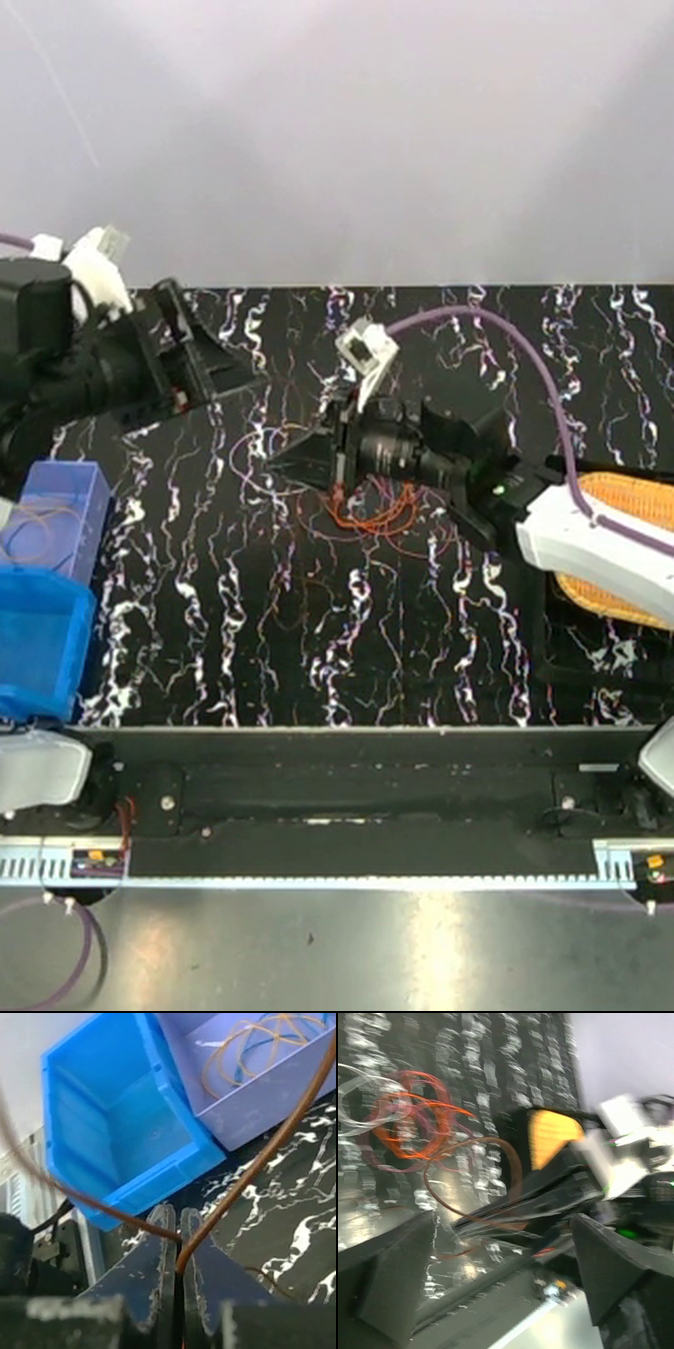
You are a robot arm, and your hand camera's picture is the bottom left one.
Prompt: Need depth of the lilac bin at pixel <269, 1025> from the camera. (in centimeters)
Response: approx. 56.0 centimeters

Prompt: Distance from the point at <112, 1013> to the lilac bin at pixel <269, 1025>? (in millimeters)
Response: approx. 188 millimeters

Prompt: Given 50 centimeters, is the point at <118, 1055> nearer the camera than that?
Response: no

